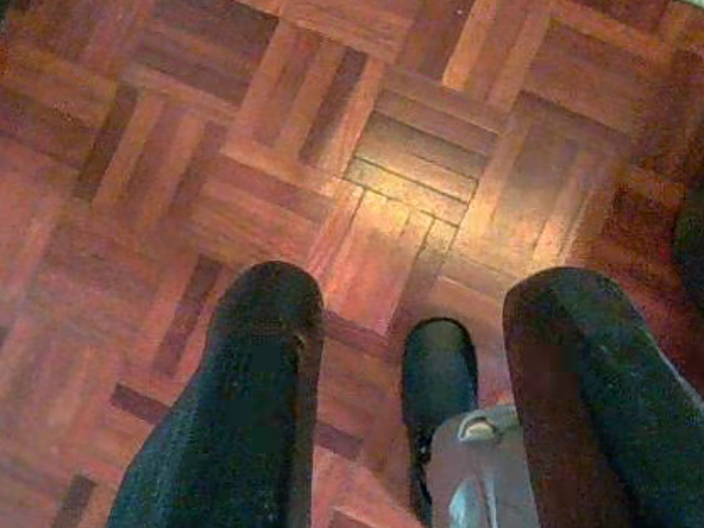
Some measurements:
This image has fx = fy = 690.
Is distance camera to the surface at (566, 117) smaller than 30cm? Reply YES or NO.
NO.
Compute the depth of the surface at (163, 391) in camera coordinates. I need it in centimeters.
67cm.
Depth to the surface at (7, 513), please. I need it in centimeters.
68cm.
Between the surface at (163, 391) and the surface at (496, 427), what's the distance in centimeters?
46cm.
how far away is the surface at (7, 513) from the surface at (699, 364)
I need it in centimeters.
68cm.
